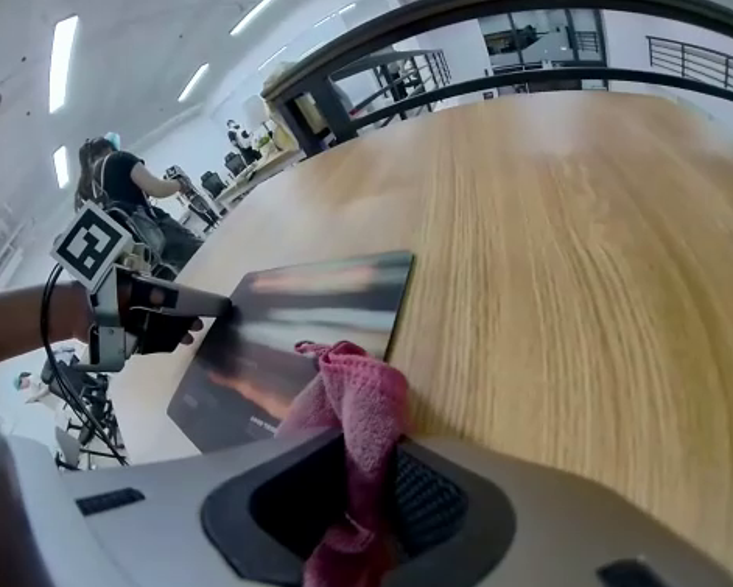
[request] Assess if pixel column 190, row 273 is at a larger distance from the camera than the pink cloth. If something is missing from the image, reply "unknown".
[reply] Yes
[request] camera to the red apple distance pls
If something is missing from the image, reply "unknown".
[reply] unknown
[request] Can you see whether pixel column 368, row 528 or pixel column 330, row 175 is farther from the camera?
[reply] Pixel column 330, row 175
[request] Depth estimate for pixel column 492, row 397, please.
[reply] 0.100 meters
